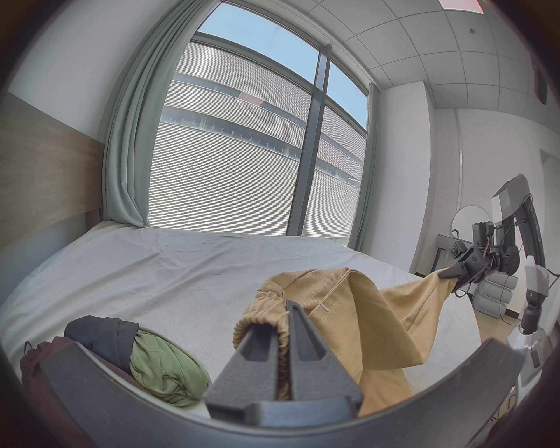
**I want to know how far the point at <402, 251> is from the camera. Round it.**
155 centimetres

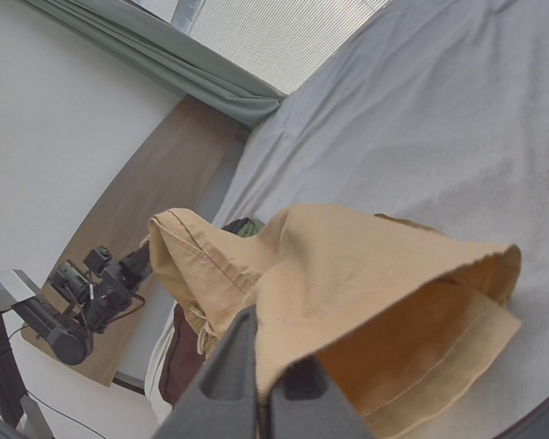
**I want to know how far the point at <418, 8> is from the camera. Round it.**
42 centimetres

